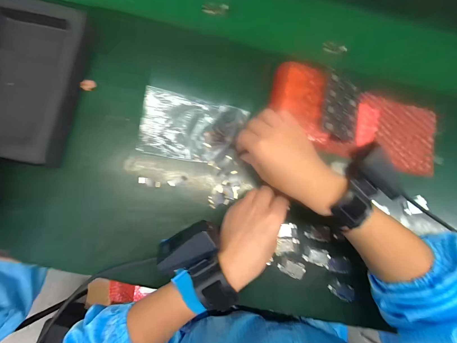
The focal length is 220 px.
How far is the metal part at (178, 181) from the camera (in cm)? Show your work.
Endpoints: (168, 184), (187, 177)
True size ≈ 2.9 cm
Size in the image = √((187 - 168)² + (184 - 177)²) = 20 px
Distance from the camera = focal length × true size / size in the image = 220 × 2.9 / 20 = 31.9 cm
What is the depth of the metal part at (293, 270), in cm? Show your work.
Endpoints: (277, 263), (303, 276)
True size ≈ 4.2 cm
Size in the image = √((303 - 277)² + (276 - 263)²) = 29 px
Distance from the camera = focal length × true size / size in the image = 220 × 4.2 / 29 = 31.9 cm
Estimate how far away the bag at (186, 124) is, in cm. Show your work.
Endpoints: (144, 93), (249, 118)
True size ≈ 16.0 cm
Size in the image = √((249 - 144)² + (118 - 93)²) = 108 px
Distance from the camera = focal length × true size / size in the image = 220 × 16.0 / 108 = 32.6 cm
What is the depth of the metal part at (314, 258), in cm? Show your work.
Endpoints: (304, 250), (330, 258)
True size ≈ 4.1 cm
Size in the image = √((330 - 304)² + (258 - 250)²) = 27 px
Distance from the camera = focal length × true size / size in the image = 220 × 4.1 / 27 = 33.4 cm
